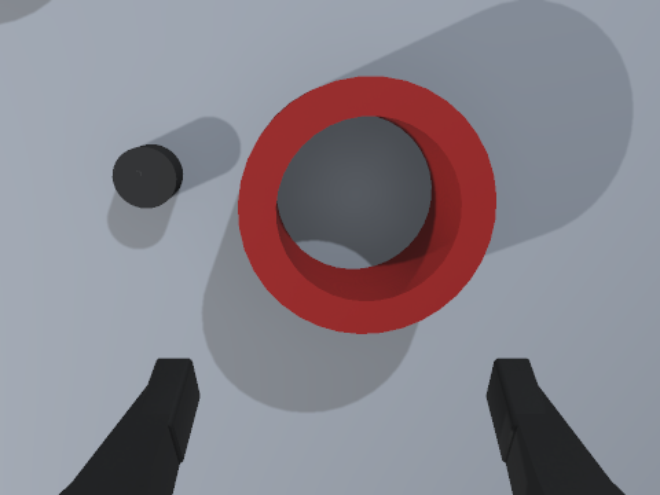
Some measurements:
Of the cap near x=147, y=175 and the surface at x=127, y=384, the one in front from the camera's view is the cap near x=147, y=175.
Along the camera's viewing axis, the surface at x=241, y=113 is 257 mm out.
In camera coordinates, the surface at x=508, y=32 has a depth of 258 mm.
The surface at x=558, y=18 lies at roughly 259 mm from the camera.
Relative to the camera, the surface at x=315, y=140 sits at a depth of 263 mm.
